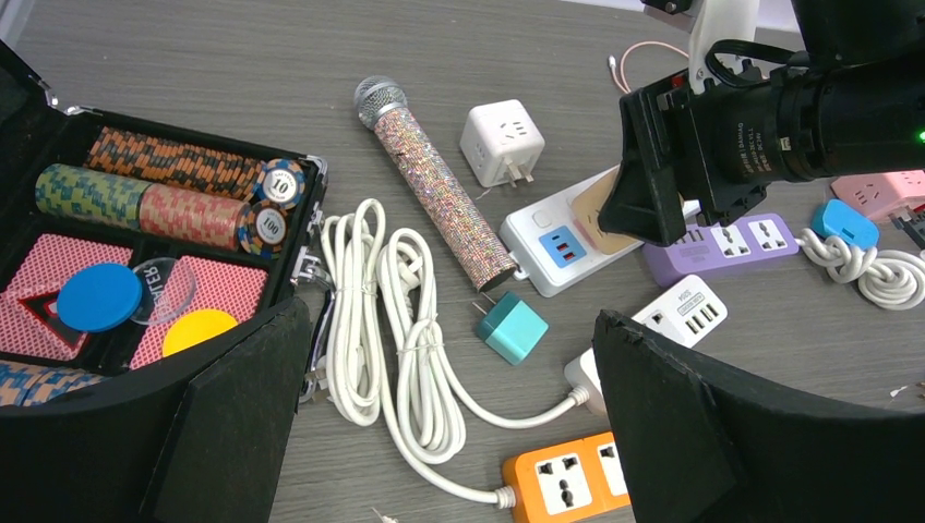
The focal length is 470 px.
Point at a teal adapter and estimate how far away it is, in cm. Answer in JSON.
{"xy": [512, 329], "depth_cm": 37.0}
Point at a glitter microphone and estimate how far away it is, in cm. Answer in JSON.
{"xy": [380, 100], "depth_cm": 43.0}
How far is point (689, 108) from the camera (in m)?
0.27
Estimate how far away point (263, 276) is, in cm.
35.0
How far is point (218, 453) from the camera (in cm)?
9.2
